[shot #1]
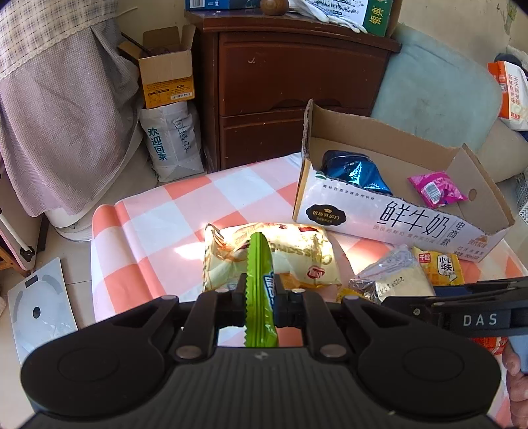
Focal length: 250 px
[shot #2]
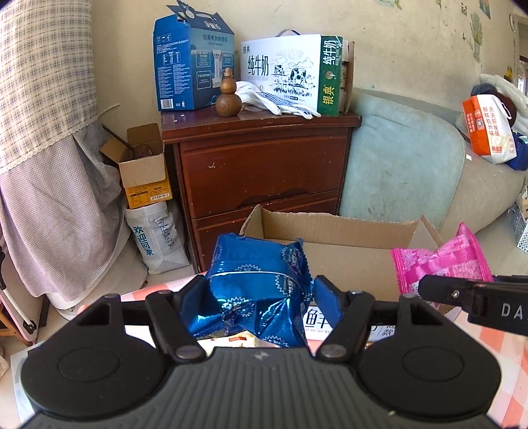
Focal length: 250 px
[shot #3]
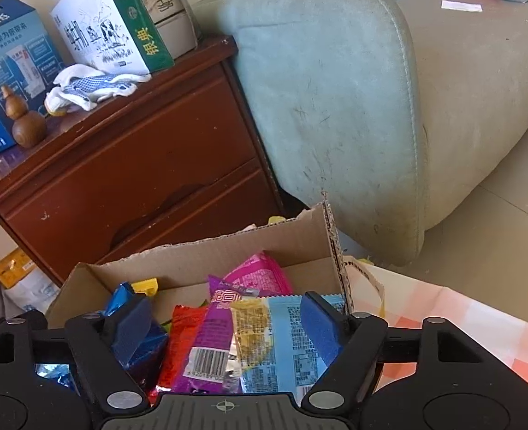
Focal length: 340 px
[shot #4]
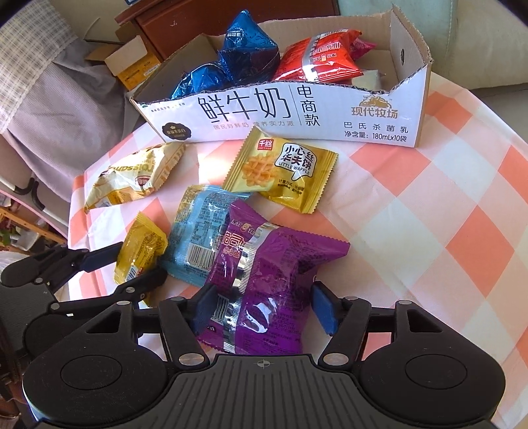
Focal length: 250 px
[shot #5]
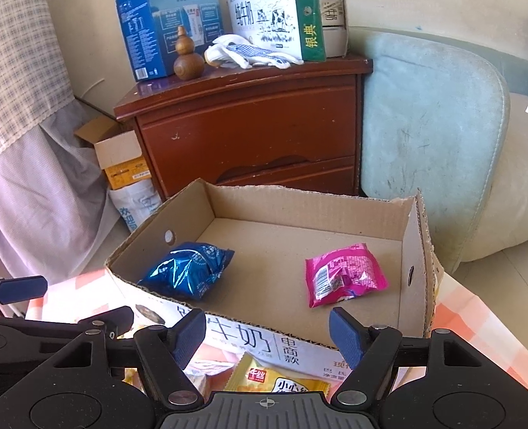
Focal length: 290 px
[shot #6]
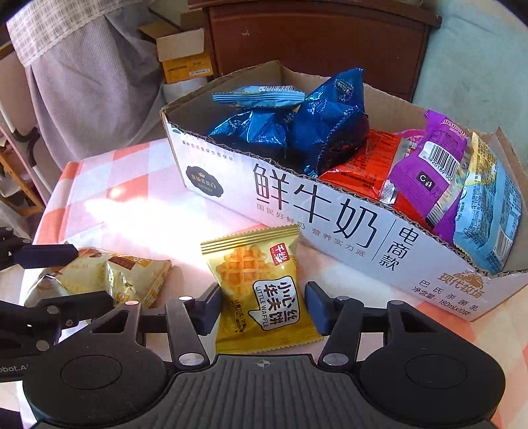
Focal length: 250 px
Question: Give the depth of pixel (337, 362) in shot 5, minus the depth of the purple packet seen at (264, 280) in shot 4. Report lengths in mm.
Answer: 58 millimetres

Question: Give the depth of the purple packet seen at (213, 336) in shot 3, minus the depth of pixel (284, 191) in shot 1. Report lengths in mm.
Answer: -94 millimetres

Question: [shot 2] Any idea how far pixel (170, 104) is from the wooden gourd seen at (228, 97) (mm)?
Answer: 221 millimetres

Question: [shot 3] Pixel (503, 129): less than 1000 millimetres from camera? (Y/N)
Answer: Y

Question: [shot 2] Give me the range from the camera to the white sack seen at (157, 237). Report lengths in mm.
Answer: 686 millimetres

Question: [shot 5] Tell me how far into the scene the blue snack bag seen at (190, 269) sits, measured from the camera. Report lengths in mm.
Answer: 259 millimetres

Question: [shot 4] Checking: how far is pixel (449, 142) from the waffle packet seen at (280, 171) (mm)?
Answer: 170 millimetres

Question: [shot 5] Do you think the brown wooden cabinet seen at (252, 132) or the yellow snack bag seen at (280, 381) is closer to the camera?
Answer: The yellow snack bag

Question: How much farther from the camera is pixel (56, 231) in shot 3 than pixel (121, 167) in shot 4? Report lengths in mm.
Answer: 246 millimetres

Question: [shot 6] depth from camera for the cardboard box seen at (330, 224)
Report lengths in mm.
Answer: 149 millimetres

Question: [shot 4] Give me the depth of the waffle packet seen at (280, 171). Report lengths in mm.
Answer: 193 millimetres

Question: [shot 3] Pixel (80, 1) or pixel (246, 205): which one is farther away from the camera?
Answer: Pixel (246, 205)

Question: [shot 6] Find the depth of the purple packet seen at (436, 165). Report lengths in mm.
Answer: 117 millimetres

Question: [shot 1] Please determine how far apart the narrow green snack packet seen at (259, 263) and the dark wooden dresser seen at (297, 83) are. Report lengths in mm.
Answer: 485 millimetres

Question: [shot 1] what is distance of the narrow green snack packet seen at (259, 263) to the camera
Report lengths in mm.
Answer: 125 millimetres

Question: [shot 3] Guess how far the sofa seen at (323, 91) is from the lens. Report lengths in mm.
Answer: 391 millimetres

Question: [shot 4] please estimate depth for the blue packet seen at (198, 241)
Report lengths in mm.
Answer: 197 millimetres

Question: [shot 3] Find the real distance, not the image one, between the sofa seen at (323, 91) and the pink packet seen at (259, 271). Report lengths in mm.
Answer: 230 millimetres

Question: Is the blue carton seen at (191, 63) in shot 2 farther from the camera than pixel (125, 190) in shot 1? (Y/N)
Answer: N

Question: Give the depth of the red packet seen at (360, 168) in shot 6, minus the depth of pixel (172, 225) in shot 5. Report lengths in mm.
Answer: -187 millimetres

